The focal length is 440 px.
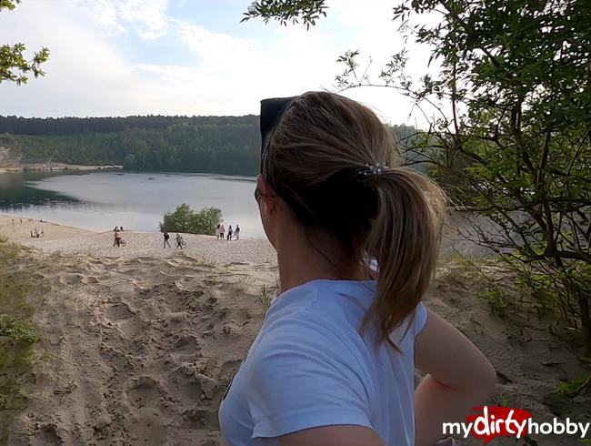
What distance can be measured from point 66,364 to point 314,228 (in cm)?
305

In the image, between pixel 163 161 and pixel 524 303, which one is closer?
pixel 524 303

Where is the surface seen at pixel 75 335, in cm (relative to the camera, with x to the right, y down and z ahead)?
(-179, 91, 358)

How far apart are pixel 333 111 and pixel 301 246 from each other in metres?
0.29

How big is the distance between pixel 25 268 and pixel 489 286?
193 inches

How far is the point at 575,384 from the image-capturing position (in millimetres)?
2102

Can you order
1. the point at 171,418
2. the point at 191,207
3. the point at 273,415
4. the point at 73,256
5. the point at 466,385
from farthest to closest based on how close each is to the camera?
the point at 191,207 → the point at 73,256 → the point at 171,418 → the point at 466,385 → the point at 273,415

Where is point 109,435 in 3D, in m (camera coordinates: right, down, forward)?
(-1.11, 1.27, 2.64)

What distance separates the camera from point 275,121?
0.98m

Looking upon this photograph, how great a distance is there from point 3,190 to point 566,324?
7196 cm

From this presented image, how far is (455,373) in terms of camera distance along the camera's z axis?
113 cm

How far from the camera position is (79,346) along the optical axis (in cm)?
345

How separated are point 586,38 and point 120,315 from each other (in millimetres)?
3833

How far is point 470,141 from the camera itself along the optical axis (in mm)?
2545

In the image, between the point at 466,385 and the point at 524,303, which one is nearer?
the point at 466,385

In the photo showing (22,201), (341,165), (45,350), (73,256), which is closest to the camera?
(341,165)

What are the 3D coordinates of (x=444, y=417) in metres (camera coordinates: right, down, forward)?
(0.40, 0.53, 1.19)

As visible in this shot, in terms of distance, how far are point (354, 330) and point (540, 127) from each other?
1.81 meters

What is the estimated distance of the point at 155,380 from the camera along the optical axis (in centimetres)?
303

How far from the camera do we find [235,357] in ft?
10.4

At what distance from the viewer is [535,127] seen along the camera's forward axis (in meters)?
2.17

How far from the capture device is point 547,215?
2506mm

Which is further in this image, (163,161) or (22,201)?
(163,161)
